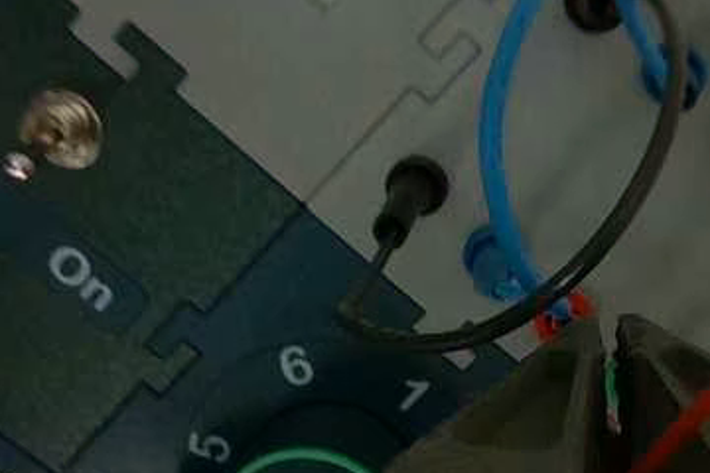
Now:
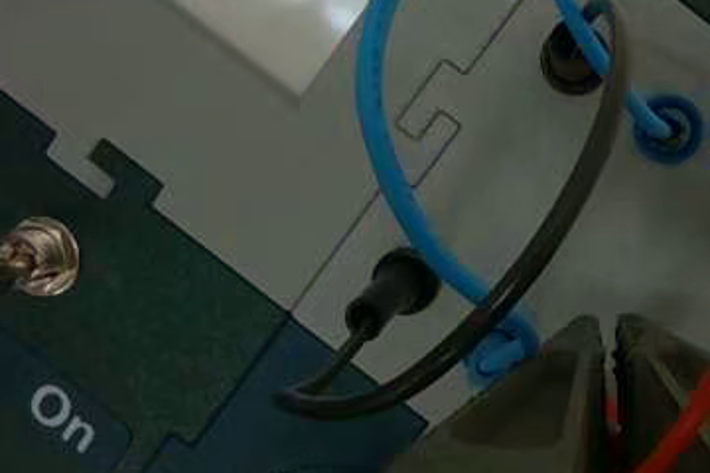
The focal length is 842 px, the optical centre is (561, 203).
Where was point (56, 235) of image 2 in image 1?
[80, 111]
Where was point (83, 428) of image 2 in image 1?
[101, 289]
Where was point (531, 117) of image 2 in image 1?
[550, 50]
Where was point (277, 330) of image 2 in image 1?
[291, 218]
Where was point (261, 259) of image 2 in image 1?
[279, 152]
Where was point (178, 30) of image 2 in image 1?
out of view
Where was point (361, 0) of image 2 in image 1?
out of view
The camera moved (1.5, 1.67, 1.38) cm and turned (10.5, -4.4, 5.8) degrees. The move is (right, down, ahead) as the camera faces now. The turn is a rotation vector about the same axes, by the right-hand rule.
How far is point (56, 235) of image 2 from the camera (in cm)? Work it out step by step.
In image 1: (80, 111)
Lens distortion: small
With the camera's turn undone = (80, 111) rotated by (-10.5, 4.4, -5.8) degrees = (163, 310)
Disparity in x = 163 - 56 = 107 px
Pixels from centre = 163 - 561 = -398 px
Depth = (focal length · move right - pixels from centre · move ahead) / disparity = (842 · 1.5 - (-398) · 1.38) / 107 = (1263 - (-549.24)) / 107 = 1812.24 / 107 = 16.9 cm
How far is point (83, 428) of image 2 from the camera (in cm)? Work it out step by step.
In image 1: (101, 289)
Lens distortion: small
With the camera's turn undone = (101, 289) rotated by (-10.5, 4.4, -5.8) degrees = (184, 487)
Disparity in x = 184 - 83 = 101 px
Pixels from centre = 184 - 561 = -377 px
Depth = (focal length · move right - pixels from centre · move ahead) / disparity = (842 · 1.5 - (-377) · 1.38) / 101 = (1263 - (-520.26)) / 101 = 1783.26 / 101 = 17.7 cm
